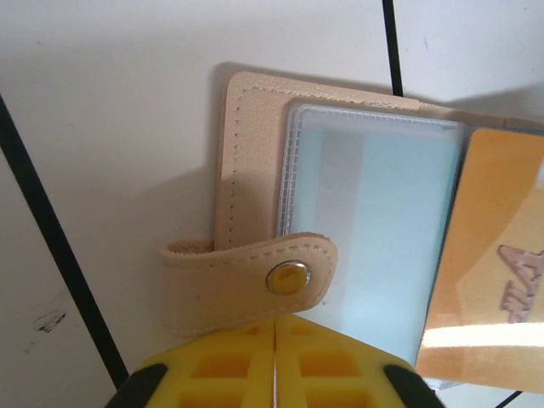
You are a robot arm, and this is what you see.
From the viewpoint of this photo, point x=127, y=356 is 0.083 metres away.
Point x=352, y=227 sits 0.095 metres from the camera.
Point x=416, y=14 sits 0.099 metres from the camera.
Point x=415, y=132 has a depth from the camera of 0.096 metres.
